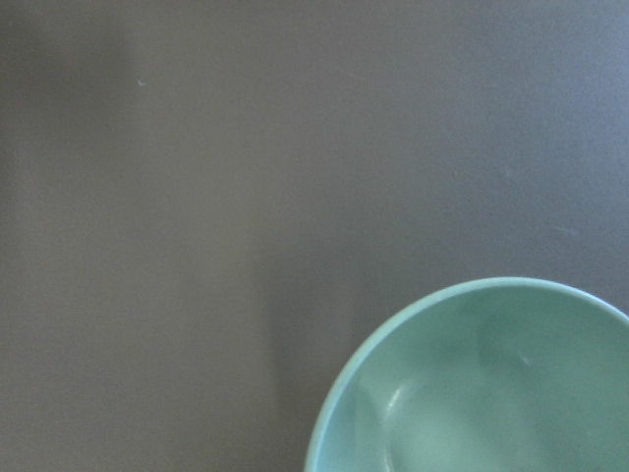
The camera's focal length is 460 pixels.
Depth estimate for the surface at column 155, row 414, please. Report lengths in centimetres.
18.1 cm from the camera.
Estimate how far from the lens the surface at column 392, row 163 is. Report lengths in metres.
The camera is 0.208 m from the surface at column 392, row 163.
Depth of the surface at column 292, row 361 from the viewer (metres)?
I'd estimate 0.190 m.
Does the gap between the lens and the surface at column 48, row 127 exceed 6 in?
Yes.
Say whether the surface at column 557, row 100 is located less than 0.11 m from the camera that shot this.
No.
